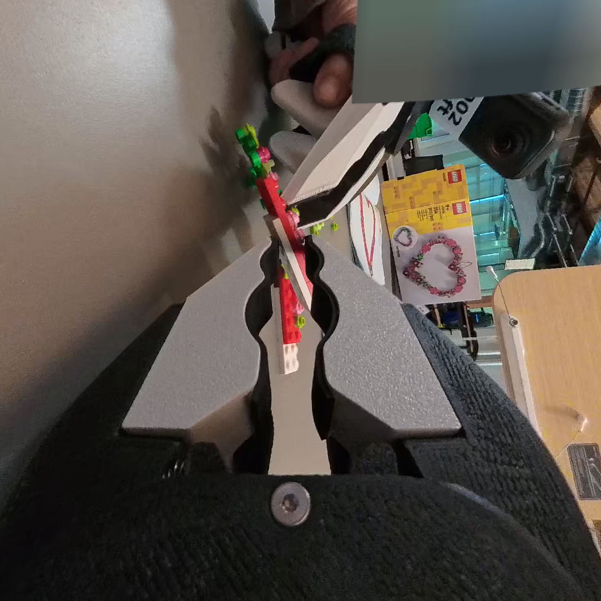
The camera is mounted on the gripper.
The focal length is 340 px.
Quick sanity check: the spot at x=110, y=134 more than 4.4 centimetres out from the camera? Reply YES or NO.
YES
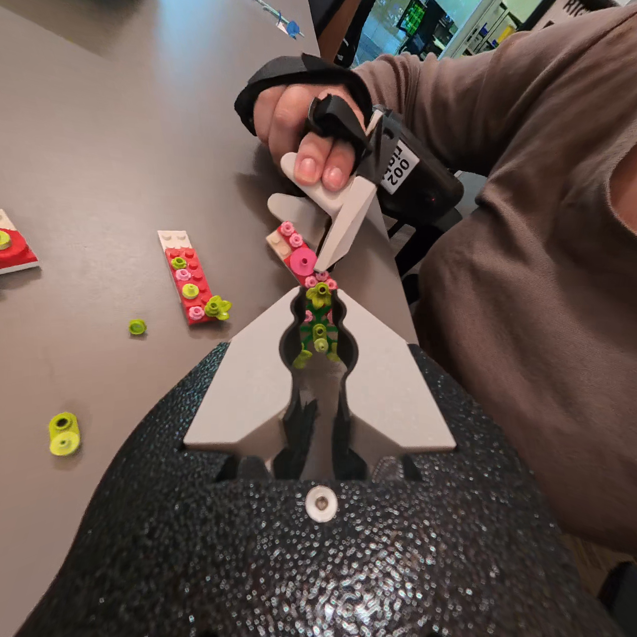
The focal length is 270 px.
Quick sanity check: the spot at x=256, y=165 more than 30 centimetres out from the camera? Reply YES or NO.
NO
